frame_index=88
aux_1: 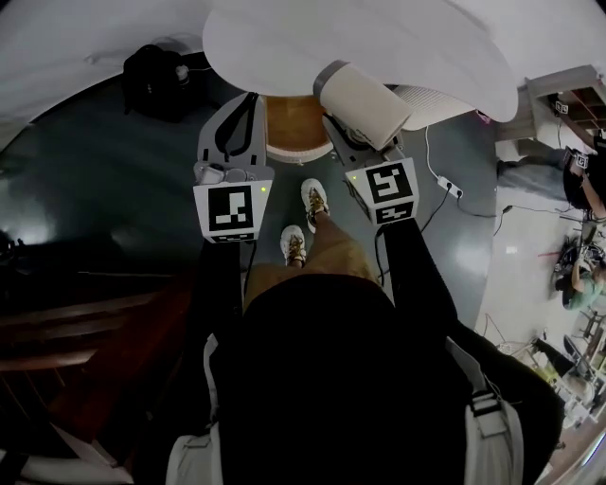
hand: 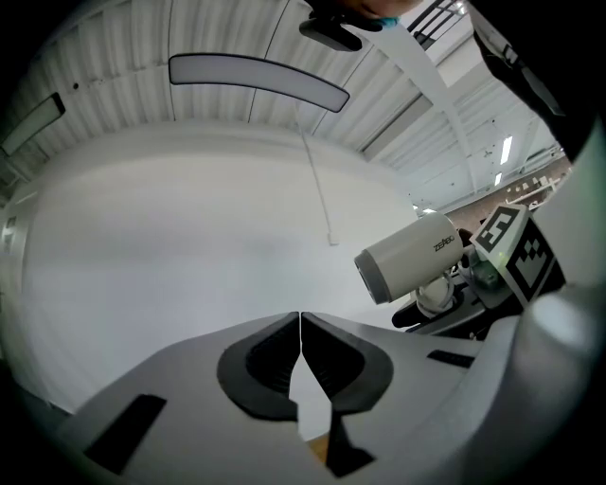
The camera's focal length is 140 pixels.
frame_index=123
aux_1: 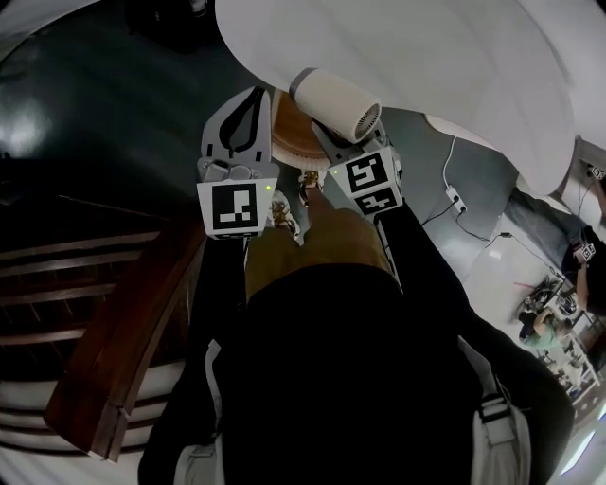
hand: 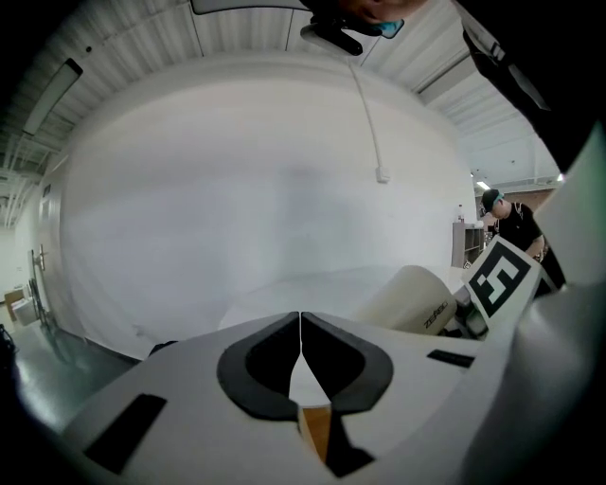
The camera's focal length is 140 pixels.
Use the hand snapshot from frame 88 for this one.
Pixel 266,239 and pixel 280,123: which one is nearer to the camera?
The nearer one is pixel 266,239.

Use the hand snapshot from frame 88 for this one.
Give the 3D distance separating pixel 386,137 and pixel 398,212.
About 0.906 m apart.

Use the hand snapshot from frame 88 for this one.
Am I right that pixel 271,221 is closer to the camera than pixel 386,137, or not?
yes

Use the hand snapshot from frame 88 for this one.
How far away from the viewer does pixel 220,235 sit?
It's 0.742 m away.

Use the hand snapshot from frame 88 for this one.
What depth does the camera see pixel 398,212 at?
1.458 m from the camera.

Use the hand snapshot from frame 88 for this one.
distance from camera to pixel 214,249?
Approximately 0.710 m.

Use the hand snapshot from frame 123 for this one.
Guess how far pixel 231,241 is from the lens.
I'd say 0.631 m.

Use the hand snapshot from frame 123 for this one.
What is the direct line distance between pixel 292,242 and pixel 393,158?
Roughly 0.838 m.

